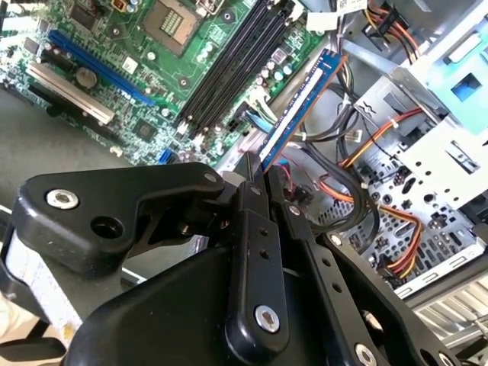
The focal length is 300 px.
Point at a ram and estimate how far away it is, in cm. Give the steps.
Pixel: (293, 114)
Edges: (261, 160), (335, 52)
Span in pixels = sqrt((335 - 261)^2 + (160 - 52)^2) = 131 px
Physical span ≈ 6.1 cm
Depth = focal length * physical span / span in pixels = 300 * 6.1 / 131 = 14.0 cm
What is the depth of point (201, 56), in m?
0.291
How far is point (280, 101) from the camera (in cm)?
31.9
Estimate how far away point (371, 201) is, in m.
0.286
